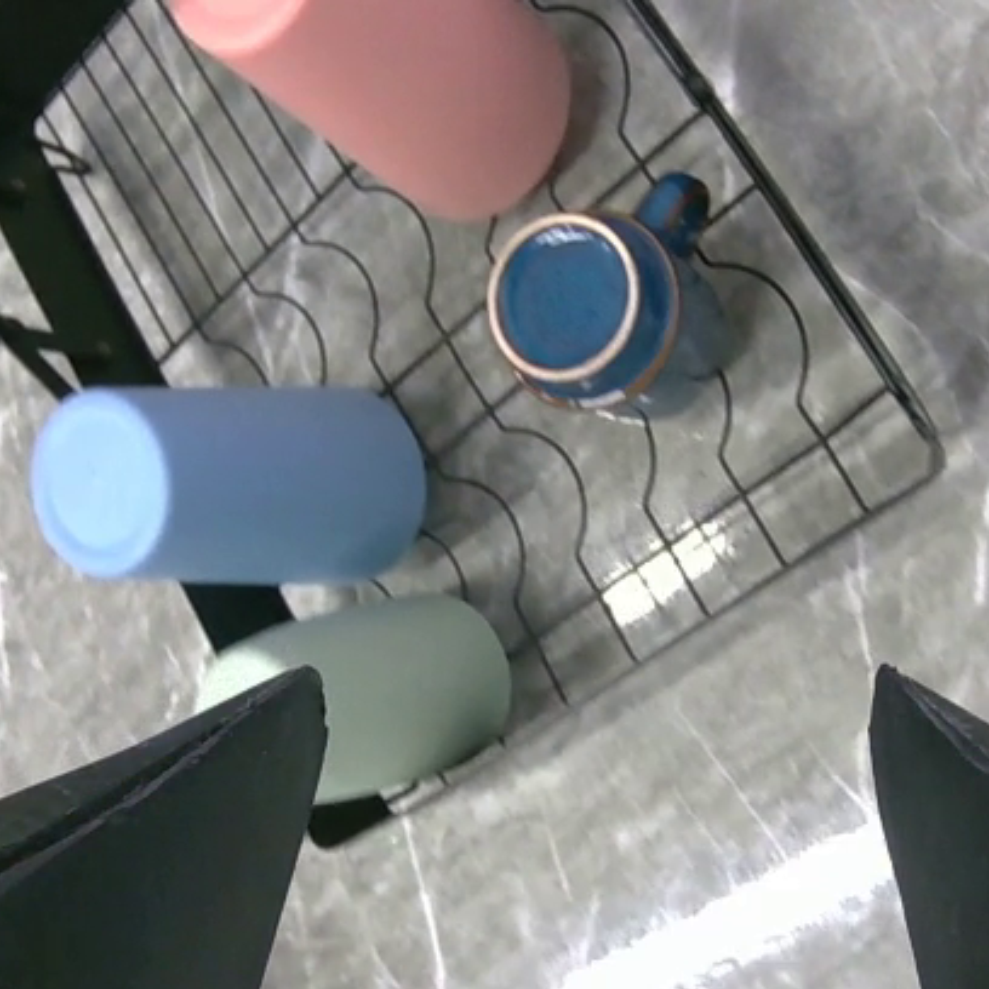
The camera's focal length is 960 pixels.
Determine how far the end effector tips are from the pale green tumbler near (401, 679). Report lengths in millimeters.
I estimate 207mm.

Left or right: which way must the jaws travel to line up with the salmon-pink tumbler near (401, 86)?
Easy: left.

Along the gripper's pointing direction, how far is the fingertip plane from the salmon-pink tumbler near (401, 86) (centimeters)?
22.9cm from the fingertips.

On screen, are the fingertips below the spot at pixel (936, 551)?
Yes.

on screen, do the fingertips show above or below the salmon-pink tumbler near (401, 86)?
In the image, the fingertips are below the salmon-pink tumbler near (401, 86).

